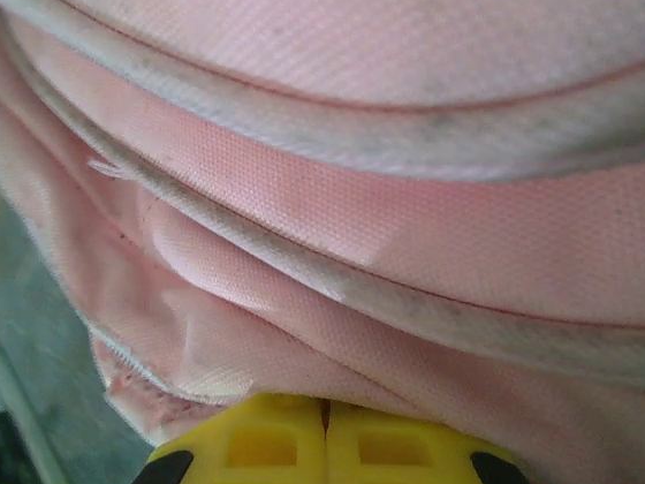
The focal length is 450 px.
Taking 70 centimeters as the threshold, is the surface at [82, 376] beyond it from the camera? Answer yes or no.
no
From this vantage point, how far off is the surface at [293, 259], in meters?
~0.076 meters
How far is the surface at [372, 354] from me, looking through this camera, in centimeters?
~7.4 centimeters
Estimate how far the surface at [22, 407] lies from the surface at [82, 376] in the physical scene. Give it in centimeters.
~12.3 centimeters
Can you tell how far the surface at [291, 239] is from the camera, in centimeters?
~7.6 centimeters
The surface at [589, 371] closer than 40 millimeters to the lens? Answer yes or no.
no
